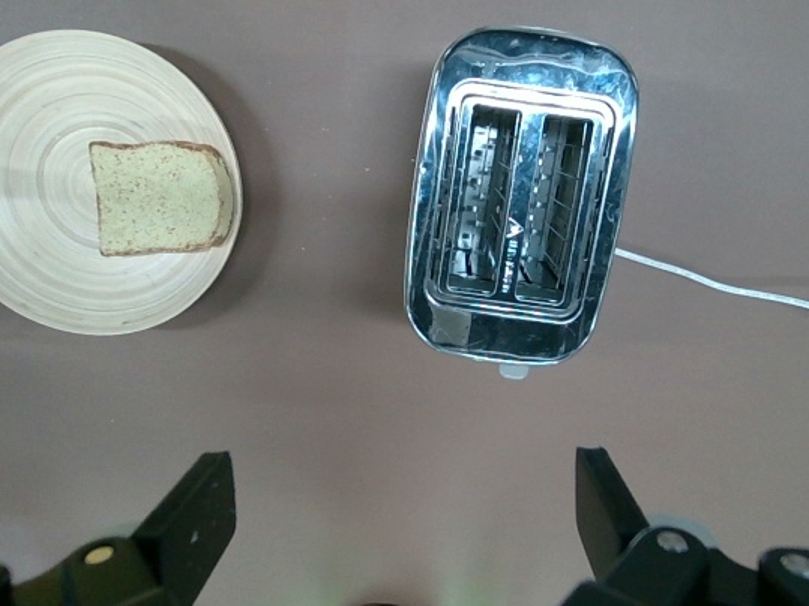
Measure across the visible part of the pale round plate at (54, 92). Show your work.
Actual size ~ 30.3 cm
Opposite edges: (100, 33), (100, 333)
Size in pixels = 333 - 33 = 300 px
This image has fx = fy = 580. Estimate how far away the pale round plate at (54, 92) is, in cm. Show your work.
Depth = focal length * actual size / size in pixels = 580 * 30.3 / 300 = 58.6 cm
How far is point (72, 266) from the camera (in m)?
0.614
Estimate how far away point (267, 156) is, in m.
0.606
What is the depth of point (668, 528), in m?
0.108
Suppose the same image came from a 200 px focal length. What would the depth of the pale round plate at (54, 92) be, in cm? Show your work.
Depth = focal length * actual size / size in pixels = 200 * 30.3 / 300 = 20.2 cm
